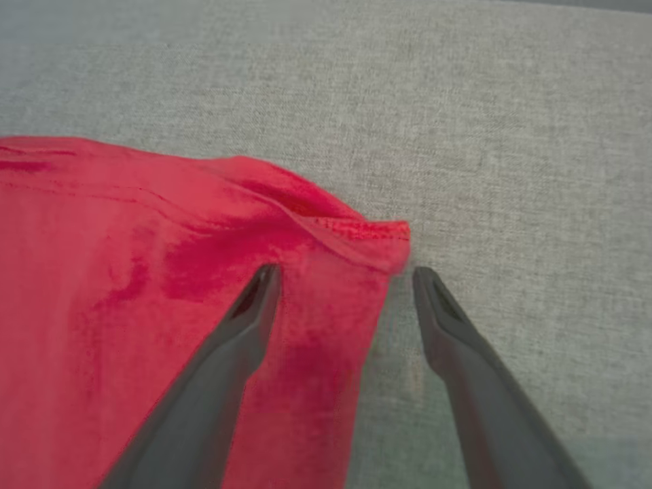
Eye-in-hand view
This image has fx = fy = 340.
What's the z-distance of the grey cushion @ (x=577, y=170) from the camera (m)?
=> 0.124
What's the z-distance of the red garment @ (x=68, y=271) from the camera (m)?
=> 0.130
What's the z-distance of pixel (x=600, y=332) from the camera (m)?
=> 0.109
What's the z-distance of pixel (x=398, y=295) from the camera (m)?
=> 0.119
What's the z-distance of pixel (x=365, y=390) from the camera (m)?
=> 0.114
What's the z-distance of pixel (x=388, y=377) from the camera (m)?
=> 0.116
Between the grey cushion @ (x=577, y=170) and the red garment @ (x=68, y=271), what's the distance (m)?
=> 0.202
